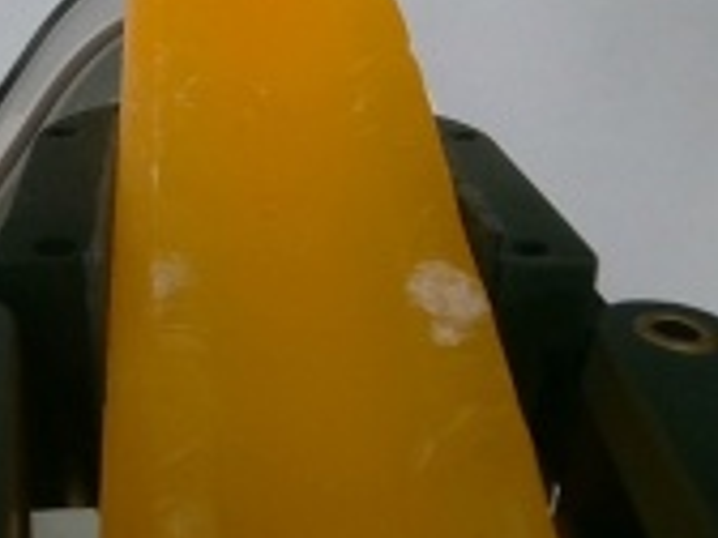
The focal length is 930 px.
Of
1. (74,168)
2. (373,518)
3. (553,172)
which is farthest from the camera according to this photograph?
(553,172)

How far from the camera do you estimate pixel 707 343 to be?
81 millimetres

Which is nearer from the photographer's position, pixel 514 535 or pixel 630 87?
pixel 514 535

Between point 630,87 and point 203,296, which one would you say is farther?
point 630,87

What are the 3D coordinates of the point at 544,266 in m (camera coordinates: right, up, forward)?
(0.016, 0.000, 0.085)

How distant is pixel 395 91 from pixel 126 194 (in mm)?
31

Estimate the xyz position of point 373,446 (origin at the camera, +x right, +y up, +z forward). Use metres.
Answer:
(0.001, -0.014, 0.075)

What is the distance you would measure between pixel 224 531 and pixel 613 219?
195mm

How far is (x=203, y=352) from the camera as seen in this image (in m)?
0.078

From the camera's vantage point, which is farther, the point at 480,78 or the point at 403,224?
the point at 480,78

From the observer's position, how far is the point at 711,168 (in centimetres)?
25.8

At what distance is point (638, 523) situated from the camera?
0.241 ft

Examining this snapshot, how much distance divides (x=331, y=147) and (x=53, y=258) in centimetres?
3.0

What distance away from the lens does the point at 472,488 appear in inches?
2.91

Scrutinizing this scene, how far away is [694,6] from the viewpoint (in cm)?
27.2

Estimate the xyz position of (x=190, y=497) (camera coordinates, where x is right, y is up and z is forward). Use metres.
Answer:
(-0.013, -0.017, 0.070)

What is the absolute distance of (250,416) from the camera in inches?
2.94

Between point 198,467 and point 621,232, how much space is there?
193 mm

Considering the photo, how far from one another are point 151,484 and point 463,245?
0.119 feet

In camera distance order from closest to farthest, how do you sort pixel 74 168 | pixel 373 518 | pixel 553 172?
pixel 373 518
pixel 74 168
pixel 553 172

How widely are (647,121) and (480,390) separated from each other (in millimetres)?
196

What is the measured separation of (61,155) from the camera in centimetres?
9.7

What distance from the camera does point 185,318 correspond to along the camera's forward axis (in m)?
0.079
